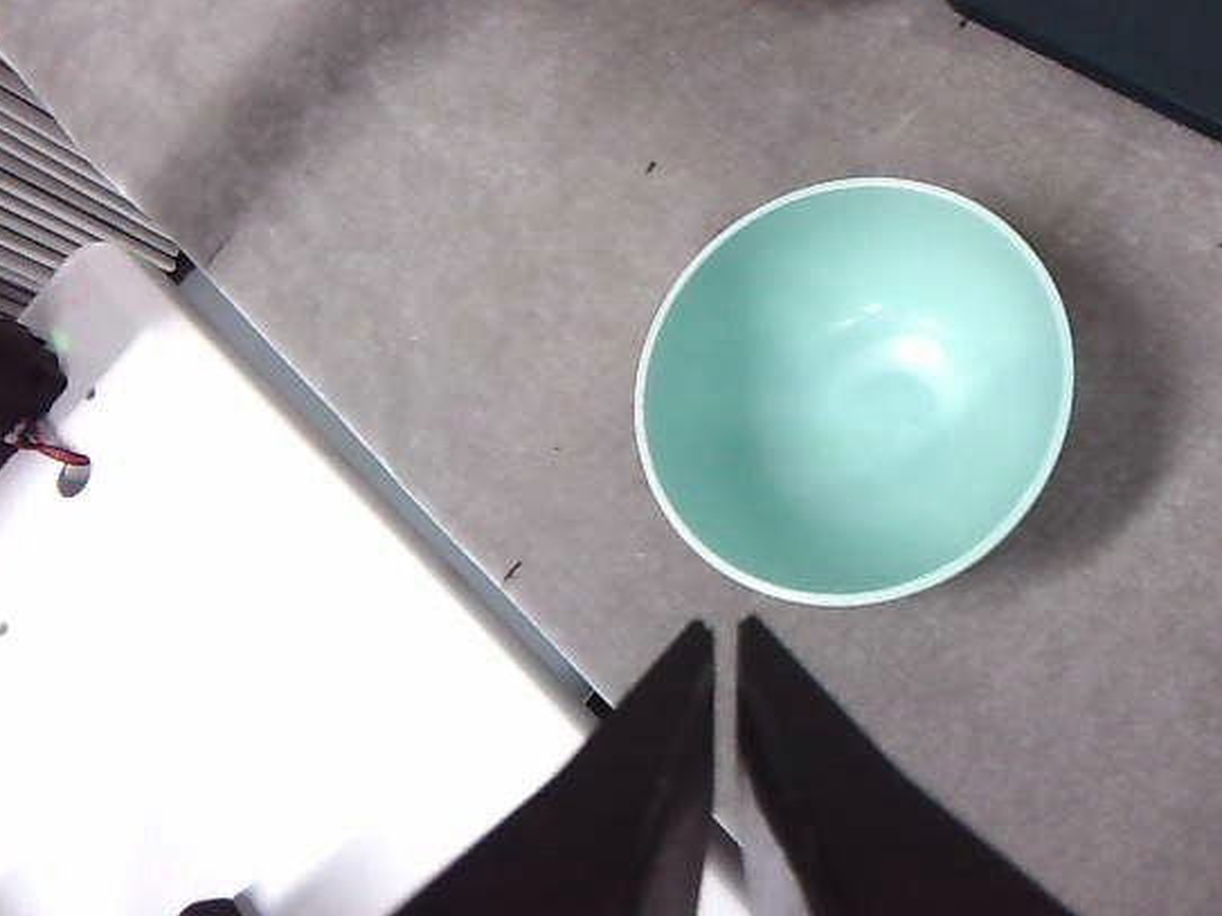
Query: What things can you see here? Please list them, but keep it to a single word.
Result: Bowl
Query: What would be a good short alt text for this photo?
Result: Round container near gripper tips
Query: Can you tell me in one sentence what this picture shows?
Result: A gripper's two dark, pointed fingers hover near an empty mint-green bowl on a grey surface, with a bright white panel at the lower left.
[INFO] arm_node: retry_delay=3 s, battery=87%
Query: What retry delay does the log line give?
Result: 3 s
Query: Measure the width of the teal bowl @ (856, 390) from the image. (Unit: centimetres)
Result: around 12.1 centimeters
